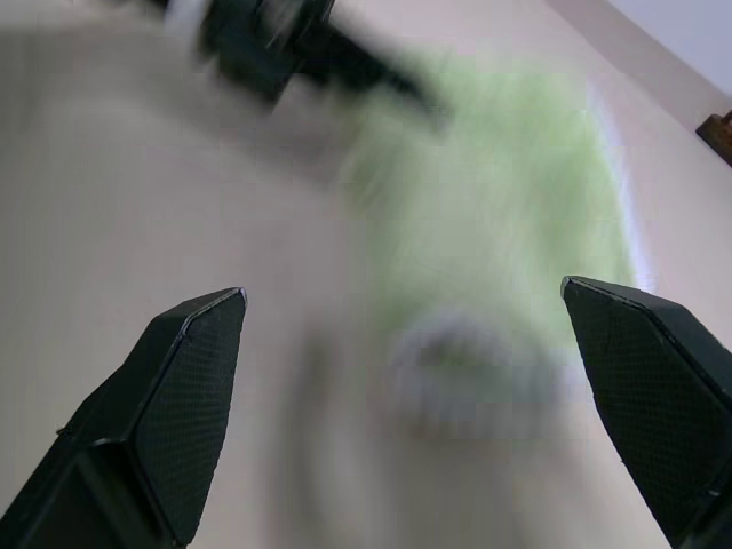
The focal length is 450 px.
more remote of the surface at (x=279, y=238) and the surface at (x=214, y=408): the surface at (x=279, y=238)
the surface at (x=371, y=156)–the surface at (x=214, y=408) distance: 17.6 cm
the surface at (x=705, y=357)/the surface at (x=605, y=263) closer to camera: the surface at (x=705, y=357)
closer to viewer the surface at (x=524, y=507) vs the surface at (x=371, y=156): the surface at (x=524, y=507)
the surface at (x=601, y=349) depth from viewpoint: 8.8 cm
line length the surface at (x=705, y=357) to the surface at (x=601, y=349): 2.5 cm
